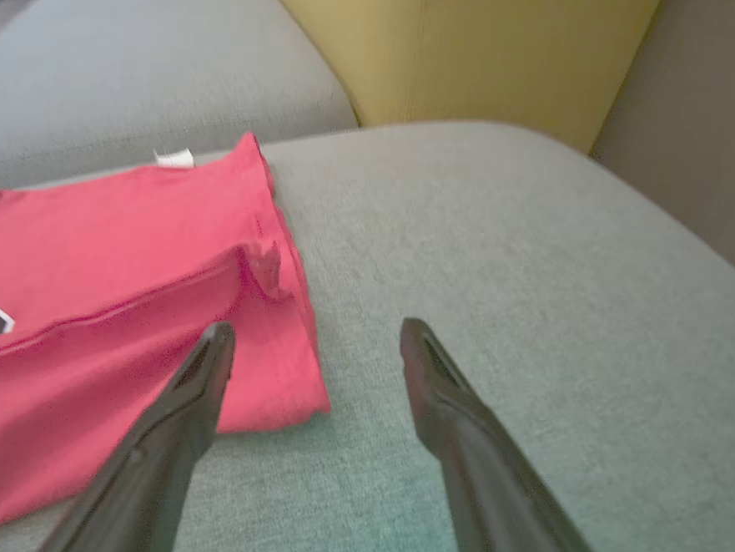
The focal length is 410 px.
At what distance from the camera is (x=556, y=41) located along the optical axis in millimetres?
459

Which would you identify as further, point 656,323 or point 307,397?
point 656,323

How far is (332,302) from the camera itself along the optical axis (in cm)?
20.1

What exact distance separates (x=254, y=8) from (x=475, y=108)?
45.3 centimetres

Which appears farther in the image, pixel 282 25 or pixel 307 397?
pixel 282 25

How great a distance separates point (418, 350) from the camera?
100 mm

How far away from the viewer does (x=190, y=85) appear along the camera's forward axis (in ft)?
1.497

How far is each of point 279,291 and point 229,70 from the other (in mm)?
420

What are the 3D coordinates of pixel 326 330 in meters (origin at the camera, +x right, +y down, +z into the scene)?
(-0.019, 0.025, 0.189)

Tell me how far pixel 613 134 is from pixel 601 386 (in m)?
0.498

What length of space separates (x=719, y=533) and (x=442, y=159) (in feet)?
0.849

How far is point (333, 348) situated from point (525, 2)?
1.346 feet

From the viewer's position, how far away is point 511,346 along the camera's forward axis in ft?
0.637

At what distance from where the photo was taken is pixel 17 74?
0.456 m

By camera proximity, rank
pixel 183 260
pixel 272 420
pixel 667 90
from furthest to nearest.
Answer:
pixel 667 90, pixel 183 260, pixel 272 420

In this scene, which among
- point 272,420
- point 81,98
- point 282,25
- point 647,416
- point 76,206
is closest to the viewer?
point 272,420

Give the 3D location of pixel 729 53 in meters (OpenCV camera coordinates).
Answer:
(0.360, -0.221, 0.452)

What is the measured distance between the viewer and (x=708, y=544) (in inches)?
5.74

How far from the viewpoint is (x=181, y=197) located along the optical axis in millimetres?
260

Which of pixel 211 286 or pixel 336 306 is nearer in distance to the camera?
pixel 211 286

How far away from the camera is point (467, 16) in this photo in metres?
0.416

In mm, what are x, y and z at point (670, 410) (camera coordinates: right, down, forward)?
(125, 56, 181)

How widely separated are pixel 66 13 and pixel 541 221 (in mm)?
813
